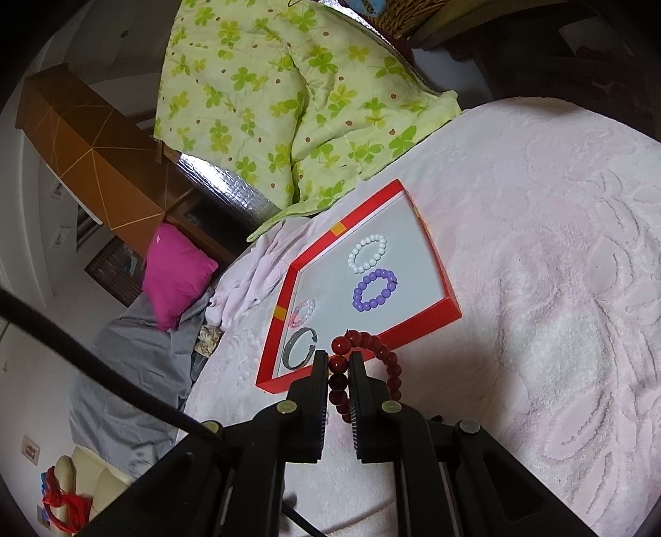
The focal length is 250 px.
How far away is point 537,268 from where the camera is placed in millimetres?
159

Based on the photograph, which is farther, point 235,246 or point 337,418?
point 235,246

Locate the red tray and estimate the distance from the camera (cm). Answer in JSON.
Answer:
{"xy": [422, 326], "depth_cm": 20.2}

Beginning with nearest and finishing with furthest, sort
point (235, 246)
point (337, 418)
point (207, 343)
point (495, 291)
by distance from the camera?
point (495, 291)
point (337, 418)
point (207, 343)
point (235, 246)

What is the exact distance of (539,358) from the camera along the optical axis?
0.12 metres

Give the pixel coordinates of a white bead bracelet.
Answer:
(367,253)

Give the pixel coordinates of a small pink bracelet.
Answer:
(303,313)

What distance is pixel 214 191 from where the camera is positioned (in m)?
1.03

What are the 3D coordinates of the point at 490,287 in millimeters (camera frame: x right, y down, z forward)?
(133, -4, 189)

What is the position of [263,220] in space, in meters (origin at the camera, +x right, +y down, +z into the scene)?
(-0.325, -0.323, 1.099)

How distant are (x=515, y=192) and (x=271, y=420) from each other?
12.02 inches

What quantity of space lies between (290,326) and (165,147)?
3.864 feet

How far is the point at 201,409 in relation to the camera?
0.51 m

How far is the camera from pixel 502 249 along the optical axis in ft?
0.65

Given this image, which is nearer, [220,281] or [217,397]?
[217,397]

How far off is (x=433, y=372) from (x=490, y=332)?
5.5 centimetres

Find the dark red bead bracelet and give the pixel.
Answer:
[382,355]

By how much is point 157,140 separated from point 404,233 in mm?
1331

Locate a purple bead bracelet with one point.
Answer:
(375, 290)

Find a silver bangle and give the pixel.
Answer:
[300,348]

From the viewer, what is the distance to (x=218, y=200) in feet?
3.45

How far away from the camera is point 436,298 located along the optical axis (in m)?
0.22

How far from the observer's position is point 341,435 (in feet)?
0.68
